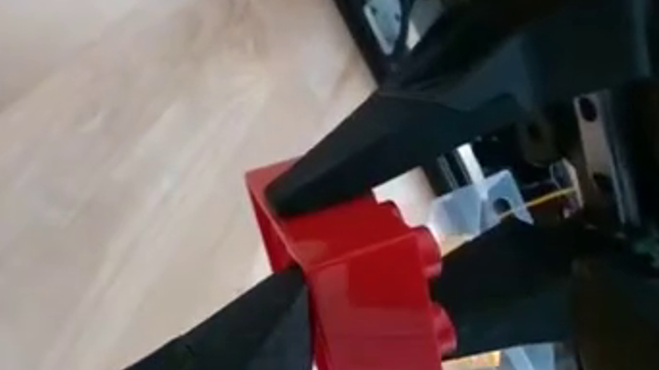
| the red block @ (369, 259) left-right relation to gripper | left |
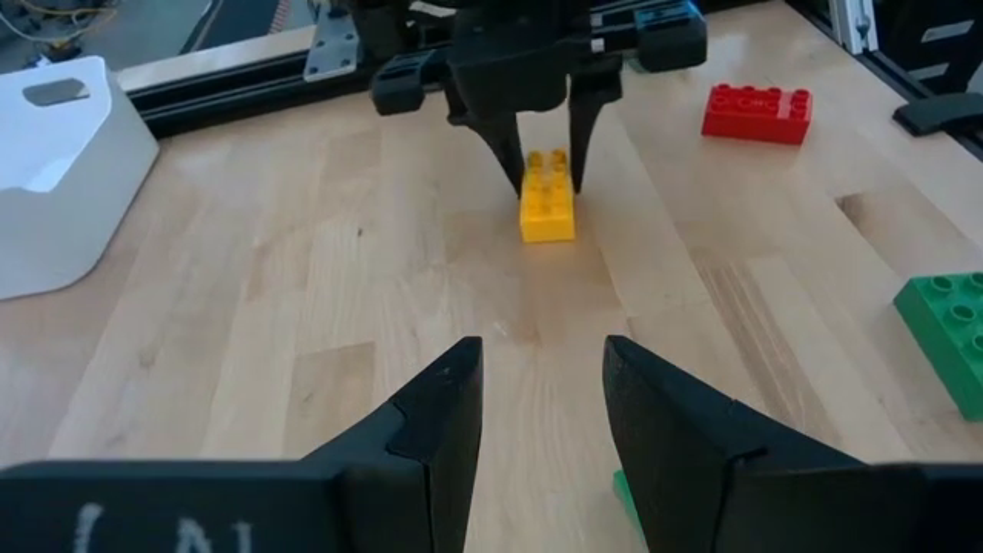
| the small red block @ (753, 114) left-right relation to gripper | right |
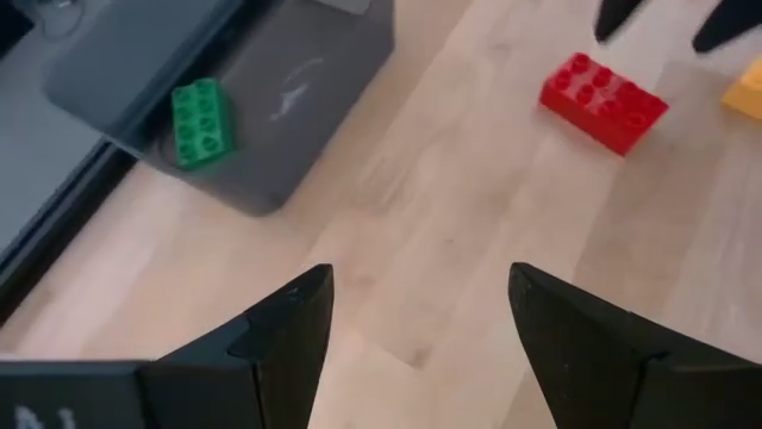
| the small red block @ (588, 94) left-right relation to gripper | right |
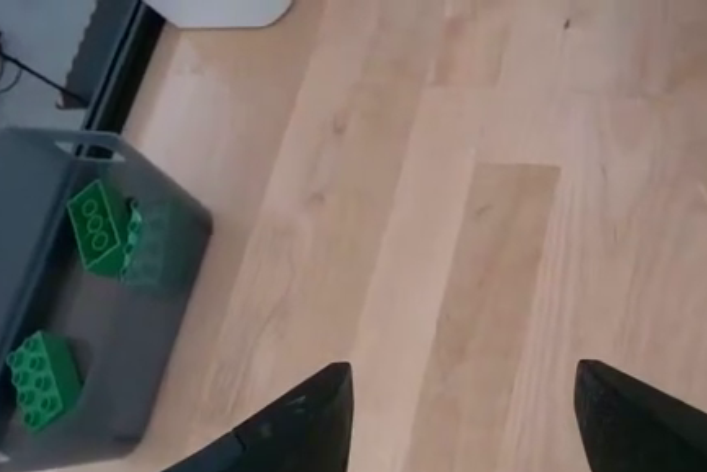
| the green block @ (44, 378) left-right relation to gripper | left |
